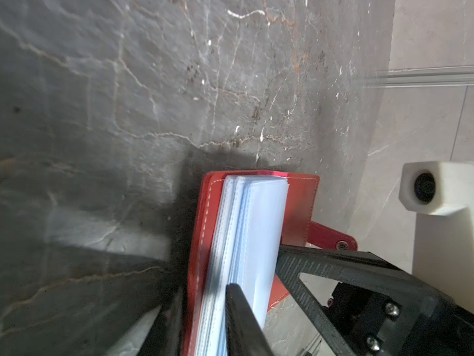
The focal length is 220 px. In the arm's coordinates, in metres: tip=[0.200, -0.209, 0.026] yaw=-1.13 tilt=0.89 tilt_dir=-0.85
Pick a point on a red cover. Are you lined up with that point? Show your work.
Red cover: at (198, 249)
Spot straight below the gripper: (204, 304)
Gap right in the picture ≈ 0.000 m
Gap up in the picture ≈ 0.023 m
Picture right, in the arm's axes = (cos(yaw), sin(yaw)) = (cos(-1.13), sin(-1.13)) = (0.427, -0.904)
Picture up, in the arm's axes = (-sin(yaw), cos(yaw)) = (0.904, 0.427)
Move = gap right × picture right + gap up × picture up = 0.000 × (0.427, -0.904) + 0.023 × (0.904, 0.427) = (0.021, 0.010) m
Goal = tip + move = (0.200, -0.209) + (0.021, 0.010) = (0.221, -0.199) m
Length of the move = √(0.021² + 0.010²) = 0.023 m
Lined up (within 0.02 m)? 0.023 ≥ 0.02, so no
